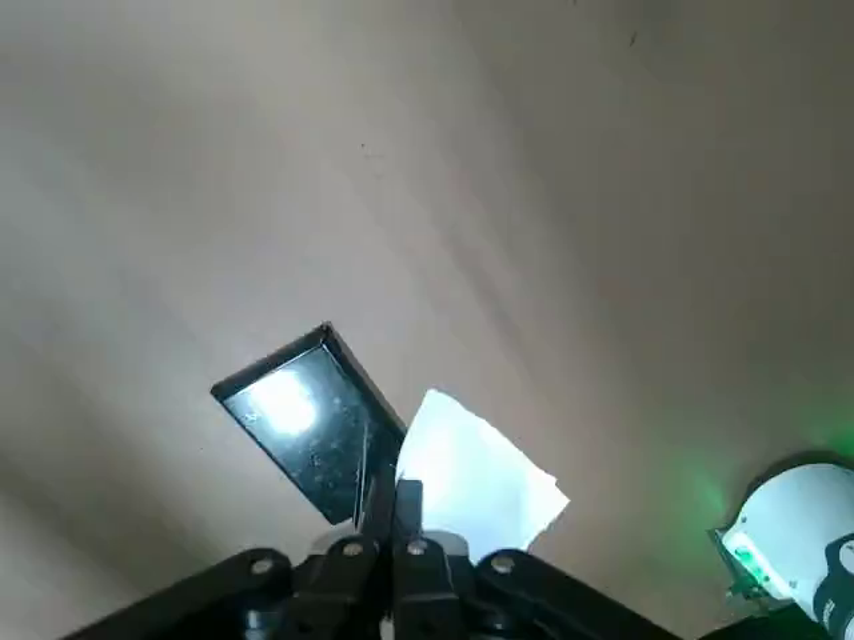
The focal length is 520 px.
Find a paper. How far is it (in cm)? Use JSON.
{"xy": [487, 496], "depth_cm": 17.0}
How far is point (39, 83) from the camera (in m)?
0.38
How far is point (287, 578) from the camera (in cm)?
10.4
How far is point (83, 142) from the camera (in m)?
0.40
